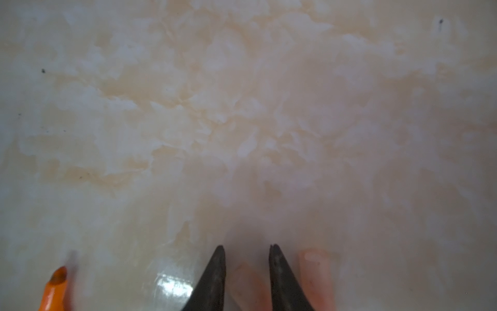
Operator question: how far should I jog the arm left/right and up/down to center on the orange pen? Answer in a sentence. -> The horizontal and vertical correction to target the orange pen is 97 millimeters to the left and 13 millimeters down.
